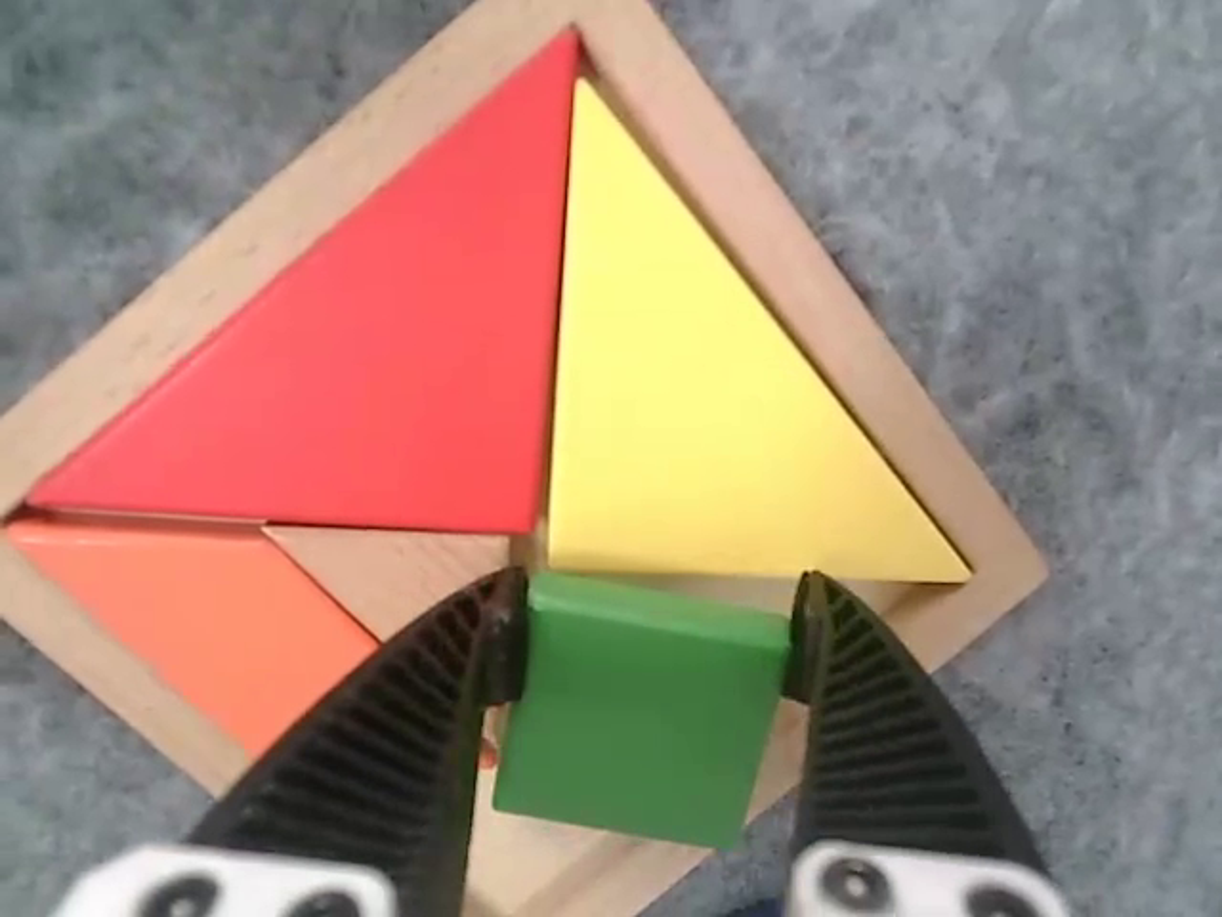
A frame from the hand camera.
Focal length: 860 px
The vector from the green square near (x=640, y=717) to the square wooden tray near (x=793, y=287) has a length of 6.5 cm.
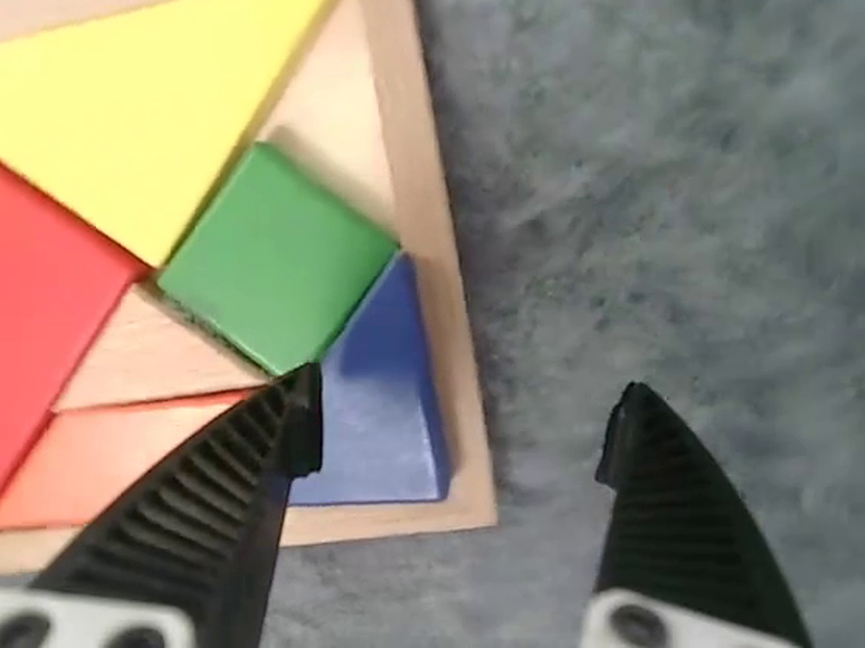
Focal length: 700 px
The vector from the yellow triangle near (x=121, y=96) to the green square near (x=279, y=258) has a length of 4.3 cm.
